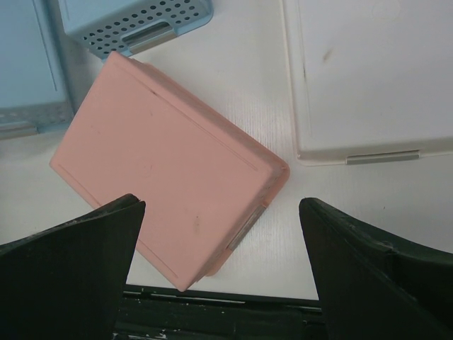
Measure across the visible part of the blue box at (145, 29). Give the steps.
Physical size ≈ 17.7 cm
Edge pixels: (64, 29), (191, 29)
Size in pixels = 191 - 64 = 127 px
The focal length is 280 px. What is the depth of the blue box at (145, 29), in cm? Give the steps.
Distance = focal length · physical size / size in pixels = 280 · 17.7 / 127 = 39.0 cm
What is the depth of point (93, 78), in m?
0.470
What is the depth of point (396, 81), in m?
0.270
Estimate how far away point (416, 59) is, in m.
0.266
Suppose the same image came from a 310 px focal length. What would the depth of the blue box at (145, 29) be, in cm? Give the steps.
Distance = focal length · physical size / size in pixels = 310 · 17.7 / 127 = 43.2 cm
